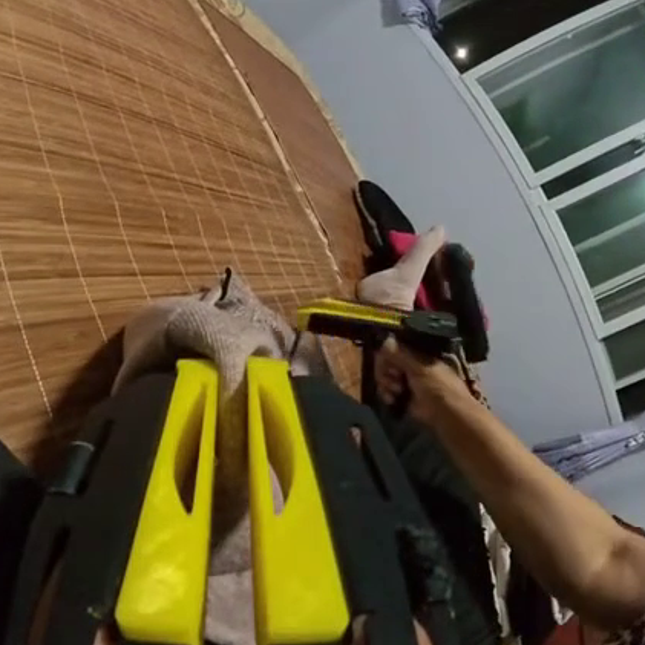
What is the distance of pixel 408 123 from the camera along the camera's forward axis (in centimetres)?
313.0

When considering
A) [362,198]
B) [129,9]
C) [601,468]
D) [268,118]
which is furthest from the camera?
[601,468]

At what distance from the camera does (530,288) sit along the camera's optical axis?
9.705 ft

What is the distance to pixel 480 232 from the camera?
9.983 ft

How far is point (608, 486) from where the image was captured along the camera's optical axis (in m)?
2.660

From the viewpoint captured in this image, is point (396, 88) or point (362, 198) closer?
point (362, 198)

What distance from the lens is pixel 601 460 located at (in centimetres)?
267.5

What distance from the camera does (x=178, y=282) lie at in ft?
1.792

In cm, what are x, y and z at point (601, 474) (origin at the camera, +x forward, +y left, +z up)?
(267.8, -204.3, -99.6)

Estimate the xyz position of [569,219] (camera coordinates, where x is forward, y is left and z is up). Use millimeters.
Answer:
(2985, -1859, 781)

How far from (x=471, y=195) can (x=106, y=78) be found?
2.893 m

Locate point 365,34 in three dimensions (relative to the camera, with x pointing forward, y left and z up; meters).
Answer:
(3.163, -0.444, 2.343)

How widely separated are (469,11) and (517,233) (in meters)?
1.898

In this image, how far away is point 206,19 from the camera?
118.1cm

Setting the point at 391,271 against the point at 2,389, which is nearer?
the point at 2,389

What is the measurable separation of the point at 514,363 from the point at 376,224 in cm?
192.7

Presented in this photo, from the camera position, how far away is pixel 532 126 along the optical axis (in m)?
3.050

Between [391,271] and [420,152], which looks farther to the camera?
[420,152]

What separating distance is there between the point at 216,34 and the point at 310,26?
8.428 ft

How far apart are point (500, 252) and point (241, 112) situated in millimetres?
2471

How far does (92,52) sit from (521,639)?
185.9cm

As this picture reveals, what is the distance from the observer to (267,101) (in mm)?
1263

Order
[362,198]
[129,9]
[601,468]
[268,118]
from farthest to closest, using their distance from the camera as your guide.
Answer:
[601,468] > [362,198] > [268,118] > [129,9]
